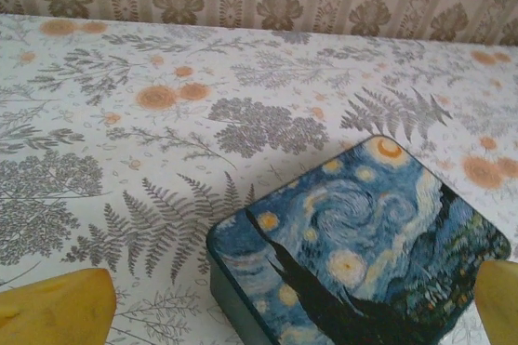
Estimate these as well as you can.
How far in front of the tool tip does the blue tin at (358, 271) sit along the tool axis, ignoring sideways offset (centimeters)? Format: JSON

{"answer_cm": 9.4}

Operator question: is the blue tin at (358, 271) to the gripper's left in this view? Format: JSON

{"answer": false}

